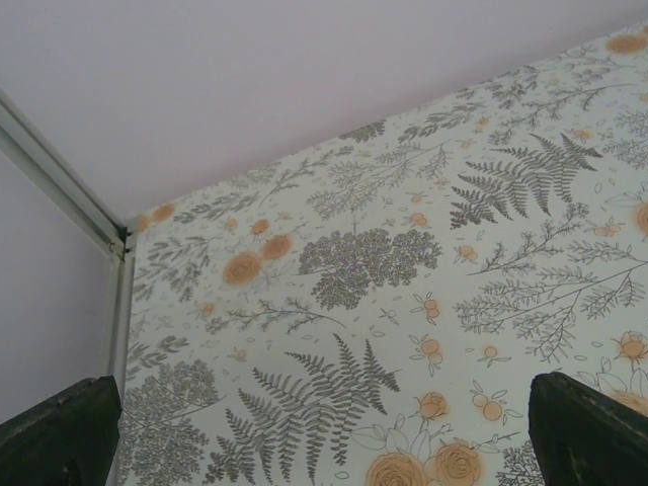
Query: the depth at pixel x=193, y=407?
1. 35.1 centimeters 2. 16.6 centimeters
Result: 1
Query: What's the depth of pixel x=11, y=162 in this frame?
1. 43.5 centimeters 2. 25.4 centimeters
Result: 1
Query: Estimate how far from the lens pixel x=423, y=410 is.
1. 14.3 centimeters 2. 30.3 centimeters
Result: 2
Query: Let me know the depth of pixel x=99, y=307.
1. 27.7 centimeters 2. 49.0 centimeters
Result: 2
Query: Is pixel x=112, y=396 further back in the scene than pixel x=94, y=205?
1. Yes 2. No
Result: 2
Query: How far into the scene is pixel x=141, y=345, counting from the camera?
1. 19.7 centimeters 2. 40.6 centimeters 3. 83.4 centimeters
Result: 2
